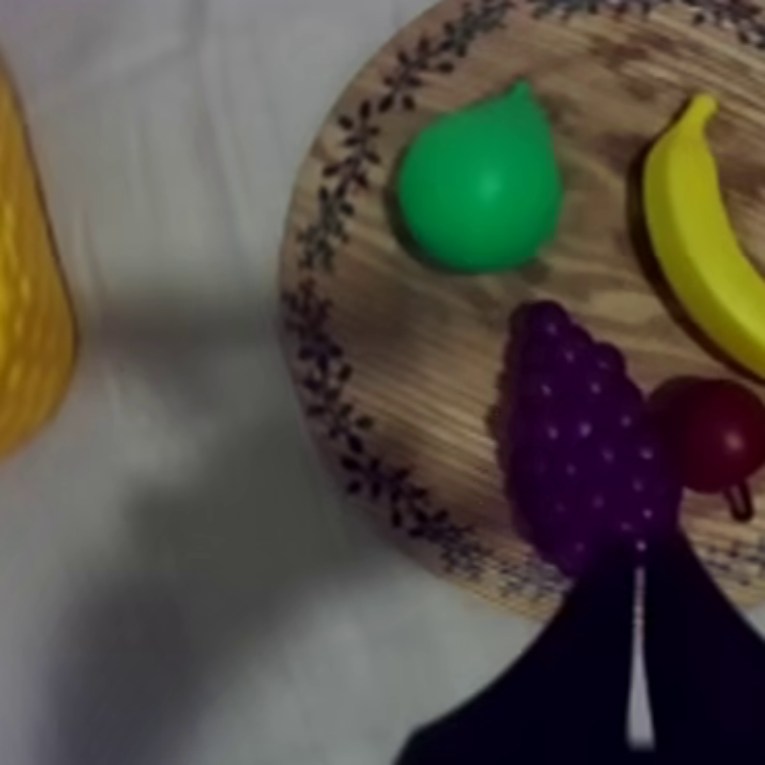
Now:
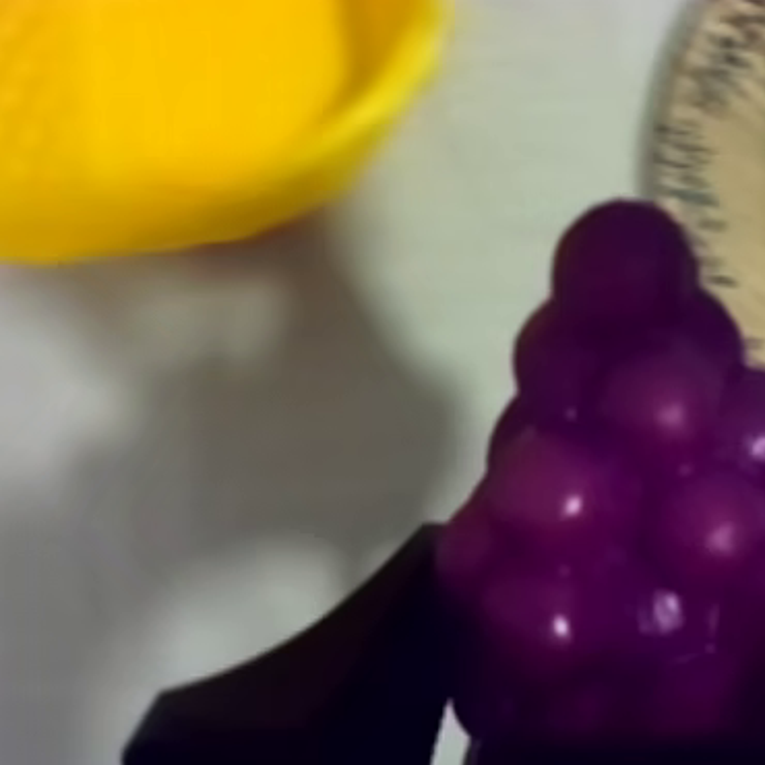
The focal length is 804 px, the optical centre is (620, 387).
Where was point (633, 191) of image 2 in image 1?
[273, 354]
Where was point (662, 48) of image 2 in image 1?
[276, 211]
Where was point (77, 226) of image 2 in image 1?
out of view
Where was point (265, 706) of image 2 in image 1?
on the gripper
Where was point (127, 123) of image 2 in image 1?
out of view
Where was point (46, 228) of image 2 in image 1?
out of view
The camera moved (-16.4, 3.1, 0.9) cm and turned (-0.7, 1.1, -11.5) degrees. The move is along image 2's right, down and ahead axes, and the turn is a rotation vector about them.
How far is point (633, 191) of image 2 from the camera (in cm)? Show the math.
Same point in image 1: (273, 354)
Lens distortion: too large to triangulate
Estimated depth: about 33.0 cm
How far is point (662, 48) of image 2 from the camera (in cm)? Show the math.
Same point in image 1: (276, 211)
Lens distortion: too large to triangulate
Estimated depth: about 32.7 cm
